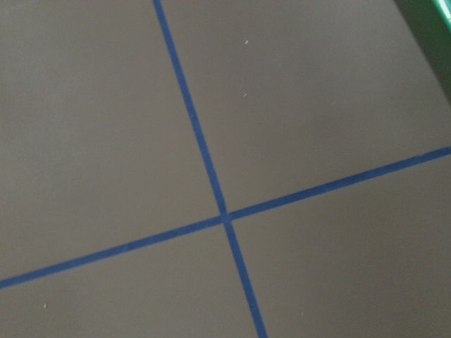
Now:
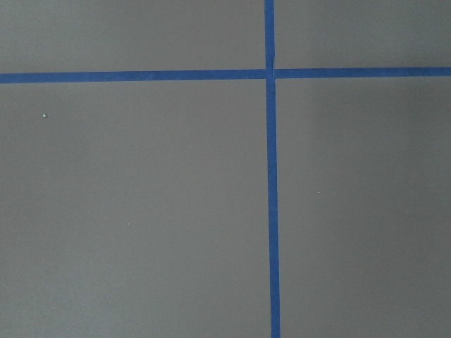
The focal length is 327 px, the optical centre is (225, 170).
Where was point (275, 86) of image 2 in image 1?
[232, 228]
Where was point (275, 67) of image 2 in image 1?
[228, 211]
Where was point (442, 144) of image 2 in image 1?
[401, 238]
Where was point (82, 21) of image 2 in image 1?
[61, 218]
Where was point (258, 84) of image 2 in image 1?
[217, 230]
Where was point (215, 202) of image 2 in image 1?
out of view
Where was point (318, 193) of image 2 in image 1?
[300, 315]
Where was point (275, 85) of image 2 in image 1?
[232, 226]
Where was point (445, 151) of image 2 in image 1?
[407, 243]
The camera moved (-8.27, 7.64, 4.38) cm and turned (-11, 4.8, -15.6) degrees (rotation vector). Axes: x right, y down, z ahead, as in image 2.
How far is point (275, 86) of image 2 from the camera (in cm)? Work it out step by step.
Match in image 1: (232, 228)
Lens distortion: small
With the camera's turn undone = (232, 228) rotated by (11, -4.8, 15.6) degrees = (198, 161)
Shift in x = 198 - 275 = -77 px
Pixels from centre = 198 - 225 = -27 px
Depth = (focal length * move right - pixels from centre * move ahead) / shift = (327 * (-8.27) - (-27) * 4.38) / (-77) = (-2704.29 - (-118.26)) / (-77) = -2586.03 / (-77) = 33.6 cm
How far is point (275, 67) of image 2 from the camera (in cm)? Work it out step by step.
Match in image 1: (228, 211)
Lens distortion: small
With the camera's turn undone = (228, 211) rotated by (11, -4.8, 15.6) degrees = (198, 144)
Shift in x = 198 - 275 = -77 px
Pixels from centre = 198 - 225 = -27 px
Depth = (focal length * move right - pixels from centre * move ahead) / shift = (327 * (-8.27) - (-27) * 4.38) / (-77) = (-2704.29 - (-118.26)) / (-77) = -2586.03 / (-77) = 33.6 cm
